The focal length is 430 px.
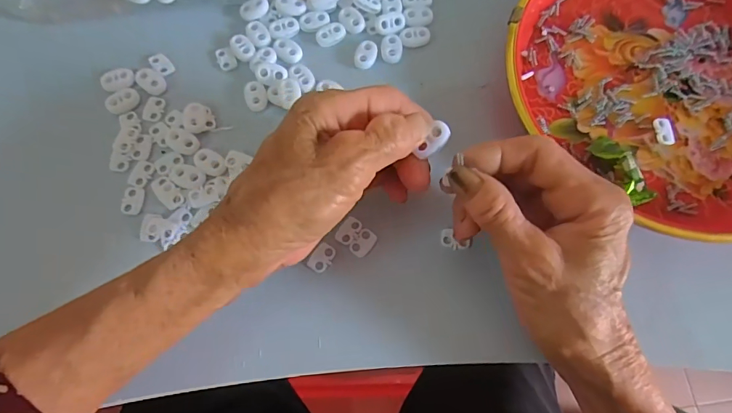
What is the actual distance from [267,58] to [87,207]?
0.577 feet

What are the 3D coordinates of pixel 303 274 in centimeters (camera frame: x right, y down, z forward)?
(-3.8, 4.2, 26.2)

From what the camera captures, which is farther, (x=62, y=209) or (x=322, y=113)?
(x=62, y=209)

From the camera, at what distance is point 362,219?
26.9cm

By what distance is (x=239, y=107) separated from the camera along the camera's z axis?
0.29 meters

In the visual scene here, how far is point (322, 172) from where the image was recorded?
182 mm

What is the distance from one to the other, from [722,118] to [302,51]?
284 mm

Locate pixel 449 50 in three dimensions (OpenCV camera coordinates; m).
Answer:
(0.061, -0.113, 0.308)

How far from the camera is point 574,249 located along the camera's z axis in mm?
197

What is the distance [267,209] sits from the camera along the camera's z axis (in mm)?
180

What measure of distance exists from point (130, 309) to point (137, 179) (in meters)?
0.12

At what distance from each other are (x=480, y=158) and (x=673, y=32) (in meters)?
0.20

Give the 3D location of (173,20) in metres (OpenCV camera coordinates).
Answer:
(-0.138, -0.133, 0.306)

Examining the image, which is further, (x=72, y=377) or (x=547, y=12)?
(x=547, y=12)

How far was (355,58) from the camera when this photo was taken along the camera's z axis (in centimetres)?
29.9

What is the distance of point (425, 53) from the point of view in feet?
1.00

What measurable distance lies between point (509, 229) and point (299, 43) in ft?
0.66

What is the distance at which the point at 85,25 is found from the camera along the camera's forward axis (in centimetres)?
31.0

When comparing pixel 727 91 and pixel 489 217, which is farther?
pixel 727 91

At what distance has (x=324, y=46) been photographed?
306 mm

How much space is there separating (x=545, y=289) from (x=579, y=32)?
203 mm
